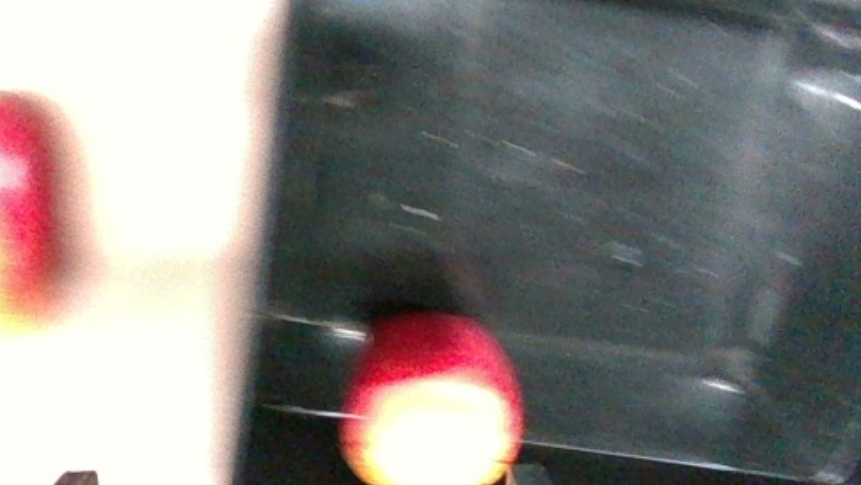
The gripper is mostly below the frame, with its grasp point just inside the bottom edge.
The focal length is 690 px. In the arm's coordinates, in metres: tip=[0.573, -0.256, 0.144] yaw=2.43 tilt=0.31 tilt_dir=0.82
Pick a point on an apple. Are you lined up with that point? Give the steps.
Apple: at (430, 402)
Going straight down, the gripper lands at: (332, 224)
Error right in the image ≈ 0.041 m
Error up in the image ≈ -0.055 m
Image right, in the arm's axes = (cos(yaw), sin(yaw)) = (cos(2.43), sin(2.43)) = (-0.757, 0.653)
Image up, in the arm's axes = (-sin(yaw), cos(yaw)) = (-0.653, -0.757)
Move = error right × image right + error up × image up = 0.041 × (-0.757, 0.653) + (-0.055) × (-0.653, -0.757) = (0.005, 0.068) m
Goal = tip + move = (0.573, -0.256) + (0.005, 0.068) = (0.578, -0.188) m
Length of the move = √(0.005² + 0.068²) = 0.068 m
Lined up (within 0.02 m)? 0.068 ≥ 0.02, so no
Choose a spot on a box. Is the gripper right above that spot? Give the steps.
Box: at (773, 377)
Going straight down, the gripper lands at: (332, 224)
Error right in the image ≈ 0.215 m
Error up in the image ≈ -0.084 m
Image right, in the arm's axes = (cos(yaw), sin(yaw)) = (cos(2.43), sin(2.43)) = (-0.757, 0.653)
Image up, in the arm's axes = (-sin(yaw), cos(yaw)) = (-0.653, -0.757)
Move = error right × image right + error up × image up = 0.215 × (-0.757, 0.653) + (-0.084) × (-0.653, -0.757) = (-0.108, 0.204) m
Goal = tip + move = (0.573, -0.256) + (-0.108, 0.204) = (0.465, -0.052) m
Length of the move = √((-0.108)² + 0.204²) = 0.231 m
Lined up (within 0.02 m)? 0.231 ≥ 0.02, so no
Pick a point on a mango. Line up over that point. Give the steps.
Mango: at (0, 224)
Going straight down, the gripper lands at: (332, 224)
Error right in the image ≈ -0.122 m
Error up in the image ≈ 0.023 m
Image right, in the arm's axes = (cos(yaw), sin(yaw)) = (cos(2.43), sin(2.43)) = (-0.757, 0.653)
Image up, in the arm's axes = (-sin(yaw), cos(yaw)) = (-0.653, -0.757)
Move = error right × image right + error up × image up = -0.122 × (-0.757, 0.653) + 0.023 × (-0.653, -0.757) = (0.077, -0.097) m
Goal = tip + move = (0.573, -0.256) + (0.077, -0.097) = (0.650, -0.353) m
Length of the move = √(0.077² + (-0.097)²) = 0.124 m
Lined up to begin with (within 0.02 m)? 0.124 ≥ 0.02, so no
